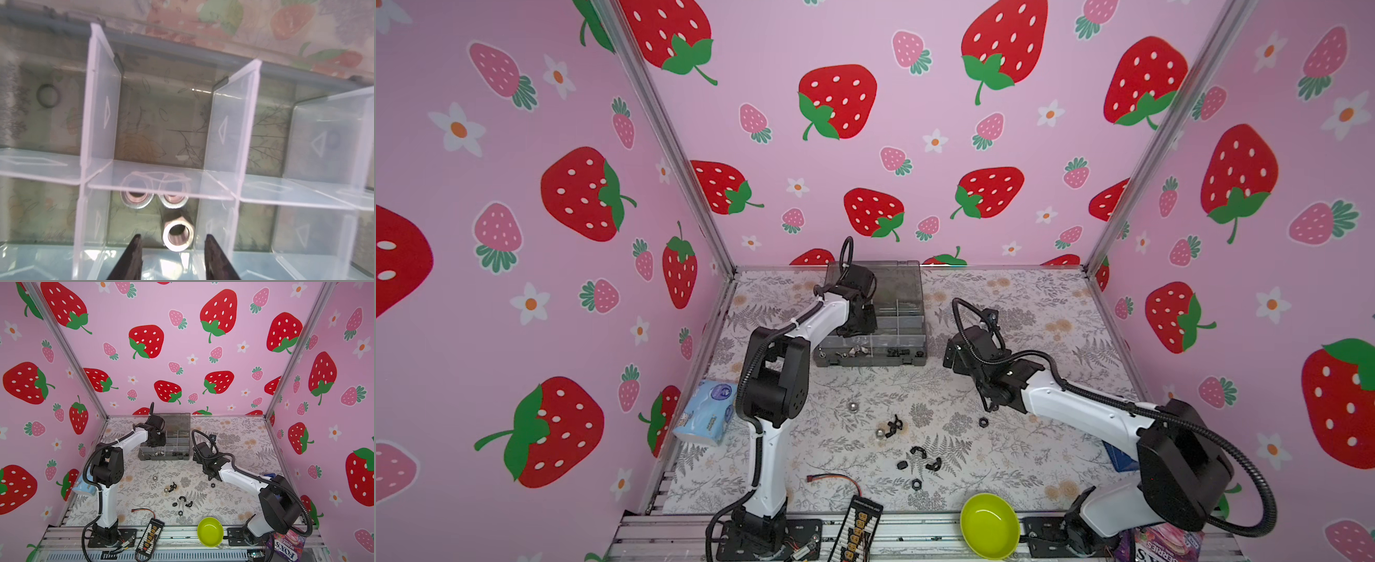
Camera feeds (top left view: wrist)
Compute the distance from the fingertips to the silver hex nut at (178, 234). Approximately 0.043m.
